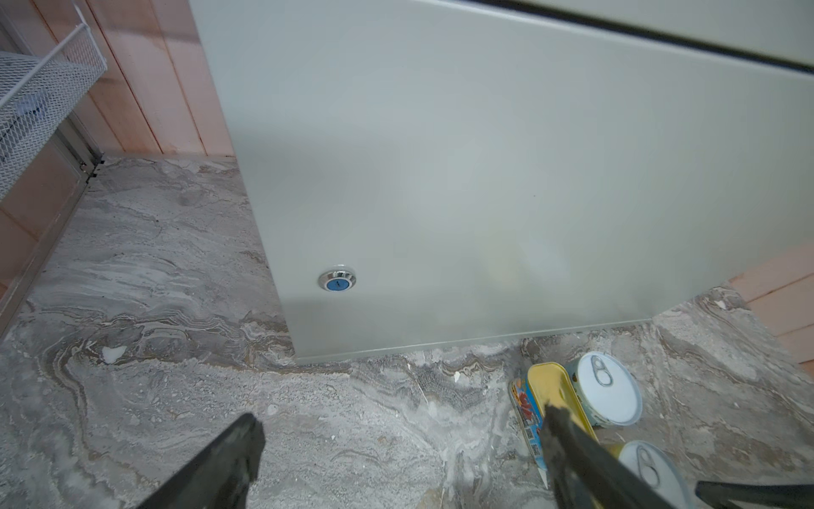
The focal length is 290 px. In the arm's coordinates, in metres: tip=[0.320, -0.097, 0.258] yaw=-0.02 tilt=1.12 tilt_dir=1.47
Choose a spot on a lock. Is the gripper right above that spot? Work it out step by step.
Lock: pixel (337, 280)
Going straight down, the gripper lands at: (355, 471)
Gap right in the picture ≈ -0.030 m
Gap up in the picture ≈ 0.095 m
Picture right, in the arm's axes = (cos(yaw), sin(yaw)) = (cos(-0.02), sin(-0.02)) = (1.000, -0.020)
Picture up, in the arm's axes = (-sin(yaw), cos(yaw)) = (0.020, 1.000)
Move = gap right · picture right + gap up · picture up = -0.030 · (1.000, -0.020) + 0.095 · (0.020, 1.000) = (-0.028, 0.096) m
New position = tip + move = (0.320, -0.097) + (-0.028, 0.096) = (0.292, -0.001) m
Length of the move = √((-0.028)² + 0.096²) = 0.100 m
Lined up (within 0.02 m)? 0.100 ≥ 0.02, so no
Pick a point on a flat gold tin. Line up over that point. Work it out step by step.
Flat gold tin: pixel (550, 387)
Going straight down, the gripper lands at: (355, 471)
Gap right in the picture ≈ 0.214 m
Gap up in the picture ≈ 0.072 m
Picture right, in the arm's axes = (cos(yaw), sin(yaw)) = (cos(-0.02), sin(-0.02)) = (1.000, -0.020)
Picture up, in the arm's axes = (-sin(yaw), cos(yaw)) = (0.020, 1.000)
Move = gap right · picture right + gap up · picture up = 0.214 · (1.000, -0.020) + 0.072 · (0.020, 1.000) = (0.215, 0.068) m
New position = tip + move = (0.320, -0.097) + (0.215, 0.068) = (0.535, -0.029) m
Length of the move = √(0.215² + 0.068²) = 0.225 m
Already lined up (within 0.02 m)? 0.225 ≥ 0.02, so no
